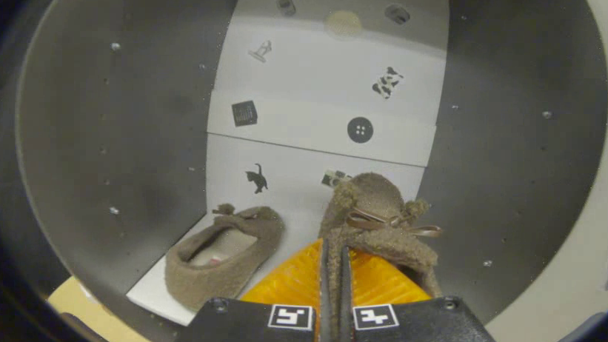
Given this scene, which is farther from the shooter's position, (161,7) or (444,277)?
(444,277)

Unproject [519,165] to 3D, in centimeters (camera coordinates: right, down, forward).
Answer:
(18.8, -0.1, 15.2)

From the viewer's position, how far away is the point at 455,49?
0.265m

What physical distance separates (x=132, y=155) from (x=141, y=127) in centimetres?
3.3

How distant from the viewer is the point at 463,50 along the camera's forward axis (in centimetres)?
24.1

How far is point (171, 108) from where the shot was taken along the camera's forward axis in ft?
0.814

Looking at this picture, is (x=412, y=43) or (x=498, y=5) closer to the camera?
(x=498, y=5)

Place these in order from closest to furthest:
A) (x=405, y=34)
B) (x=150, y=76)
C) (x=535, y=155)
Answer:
(x=535, y=155) → (x=150, y=76) → (x=405, y=34)

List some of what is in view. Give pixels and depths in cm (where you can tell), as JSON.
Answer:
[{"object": "white back panel", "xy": [323, 98], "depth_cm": 33.2}, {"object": "open shoe cabinet", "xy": [101, 121]}]

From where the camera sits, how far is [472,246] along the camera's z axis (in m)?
0.204

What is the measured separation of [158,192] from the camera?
0.833 feet

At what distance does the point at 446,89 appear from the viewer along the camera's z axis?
11.70 inches

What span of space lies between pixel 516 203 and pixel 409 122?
217 millimetres

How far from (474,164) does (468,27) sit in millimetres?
224

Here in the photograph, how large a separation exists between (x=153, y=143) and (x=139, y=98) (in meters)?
0.062

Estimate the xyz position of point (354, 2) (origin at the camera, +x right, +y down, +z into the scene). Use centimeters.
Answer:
(7.0, -29.8, 28.3)

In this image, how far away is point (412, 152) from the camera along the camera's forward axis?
340 mm

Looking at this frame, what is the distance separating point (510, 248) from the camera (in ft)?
0.473
